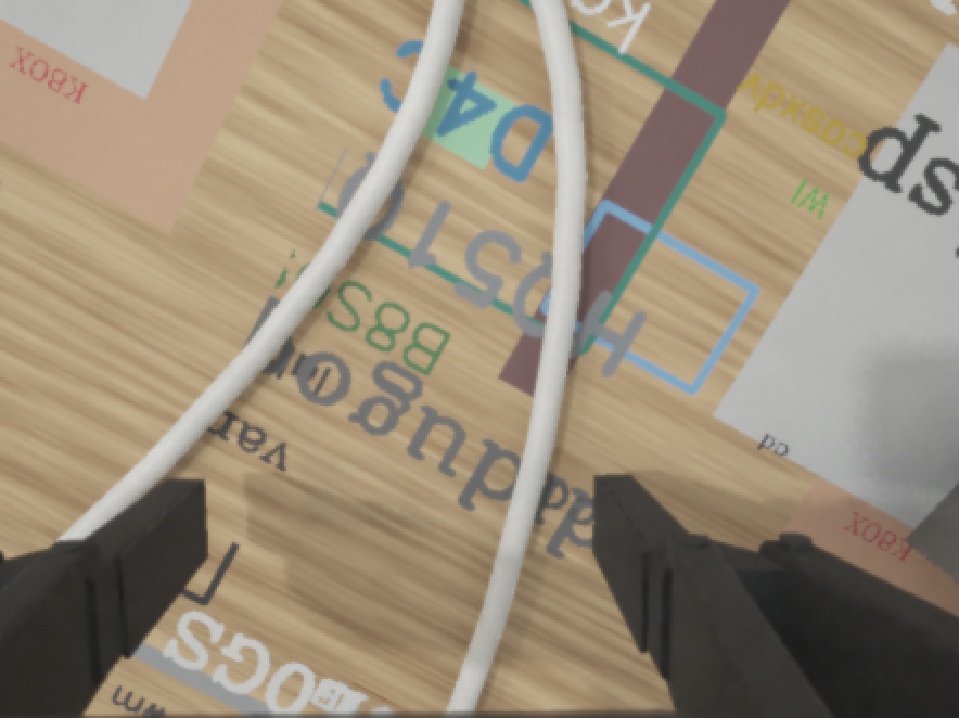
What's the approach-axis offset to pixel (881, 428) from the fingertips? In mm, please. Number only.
13
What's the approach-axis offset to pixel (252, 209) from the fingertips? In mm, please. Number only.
15
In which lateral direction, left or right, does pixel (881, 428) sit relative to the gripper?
right
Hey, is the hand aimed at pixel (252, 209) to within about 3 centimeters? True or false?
false
